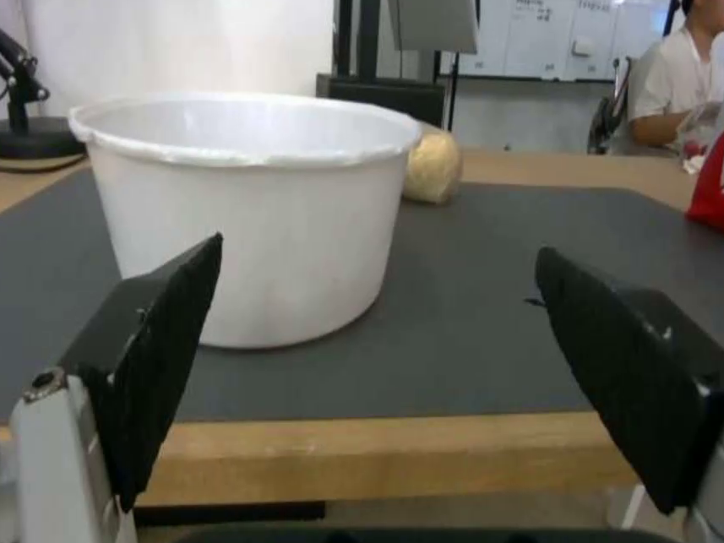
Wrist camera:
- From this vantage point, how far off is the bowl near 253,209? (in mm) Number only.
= 189
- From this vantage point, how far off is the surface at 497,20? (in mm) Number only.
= 2643
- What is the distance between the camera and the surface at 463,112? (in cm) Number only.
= 297.0
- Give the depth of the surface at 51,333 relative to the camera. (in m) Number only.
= 0.218
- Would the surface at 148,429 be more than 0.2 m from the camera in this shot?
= no
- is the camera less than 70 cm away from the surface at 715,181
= yes
